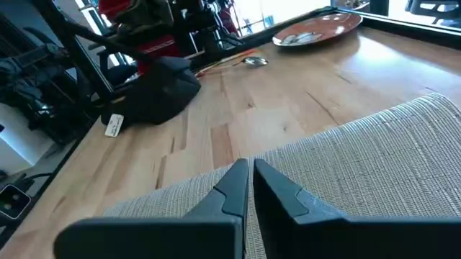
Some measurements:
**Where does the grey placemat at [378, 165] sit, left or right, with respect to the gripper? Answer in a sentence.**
The grey placemat is positioned to the gripper's right.

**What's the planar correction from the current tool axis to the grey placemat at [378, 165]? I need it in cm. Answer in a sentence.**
In the gripper's frame, pointing the fingers straight at the grey placemat at [378, 165] calls for a shift of 12.5 centimeters right and 4.9 centimeters down.

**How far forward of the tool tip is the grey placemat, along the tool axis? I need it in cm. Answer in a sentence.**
Ignoring sideways offset, the grey placemat is ahead of the fingertips along the gripper's pointing direction by 9.1 centimeters.

